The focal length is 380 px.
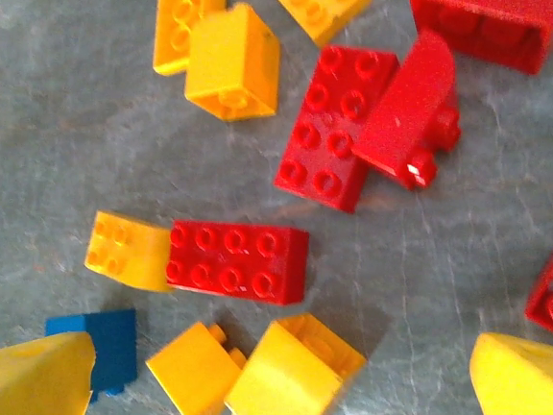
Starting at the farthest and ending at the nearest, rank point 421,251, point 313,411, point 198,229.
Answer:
point 198,229 → point 421,251 → point 313,411

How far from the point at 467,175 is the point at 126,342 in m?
0.186

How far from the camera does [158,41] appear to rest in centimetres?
20.1

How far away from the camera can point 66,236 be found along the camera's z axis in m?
0.250

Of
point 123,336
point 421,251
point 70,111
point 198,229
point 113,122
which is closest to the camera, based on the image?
point 421,251

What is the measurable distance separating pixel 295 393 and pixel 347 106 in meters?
0.106

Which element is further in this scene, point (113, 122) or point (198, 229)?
point (113, 122)

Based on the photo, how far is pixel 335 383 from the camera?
122mm

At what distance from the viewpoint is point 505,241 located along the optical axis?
0.132 meters

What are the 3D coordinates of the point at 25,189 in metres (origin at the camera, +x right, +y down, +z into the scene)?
(-0.188, -0.013, 0.282)

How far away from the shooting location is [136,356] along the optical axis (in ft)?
0.674

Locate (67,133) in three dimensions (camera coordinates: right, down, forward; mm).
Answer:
(-148, -53, 267)

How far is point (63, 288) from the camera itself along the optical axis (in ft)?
0.799

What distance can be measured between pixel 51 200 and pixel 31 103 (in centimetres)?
9.0

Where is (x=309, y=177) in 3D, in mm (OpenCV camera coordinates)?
(13, -12, 151)

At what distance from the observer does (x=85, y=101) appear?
0.860 ft

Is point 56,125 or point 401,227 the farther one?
point 56,125

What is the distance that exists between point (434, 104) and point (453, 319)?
77 mm

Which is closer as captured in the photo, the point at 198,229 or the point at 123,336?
the point at 198,229

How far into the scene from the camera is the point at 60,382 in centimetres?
8.0

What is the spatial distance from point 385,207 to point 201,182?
0.099 m

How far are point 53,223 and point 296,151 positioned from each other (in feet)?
0.642

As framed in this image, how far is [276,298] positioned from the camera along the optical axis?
0.490 ft
